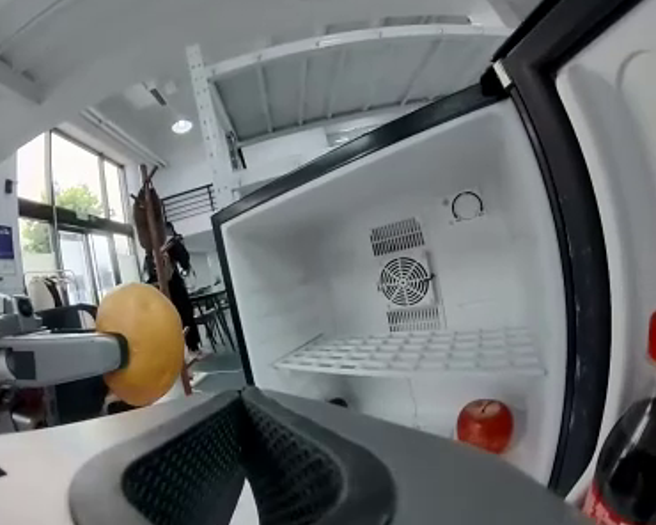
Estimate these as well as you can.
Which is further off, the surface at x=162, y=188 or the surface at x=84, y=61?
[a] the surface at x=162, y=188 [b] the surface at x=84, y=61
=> a
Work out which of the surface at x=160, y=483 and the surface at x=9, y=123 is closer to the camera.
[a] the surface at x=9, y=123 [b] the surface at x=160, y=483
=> b
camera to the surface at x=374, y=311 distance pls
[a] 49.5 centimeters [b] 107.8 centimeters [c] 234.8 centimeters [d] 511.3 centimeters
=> a
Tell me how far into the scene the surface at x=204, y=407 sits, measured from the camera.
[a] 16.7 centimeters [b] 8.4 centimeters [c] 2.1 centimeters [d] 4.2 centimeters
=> b
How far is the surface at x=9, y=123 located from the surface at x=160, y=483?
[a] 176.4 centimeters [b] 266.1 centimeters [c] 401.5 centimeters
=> b
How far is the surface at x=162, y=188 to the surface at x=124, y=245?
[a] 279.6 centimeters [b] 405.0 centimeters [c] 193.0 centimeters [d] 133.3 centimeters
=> c
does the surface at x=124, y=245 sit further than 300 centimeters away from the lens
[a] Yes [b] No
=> a
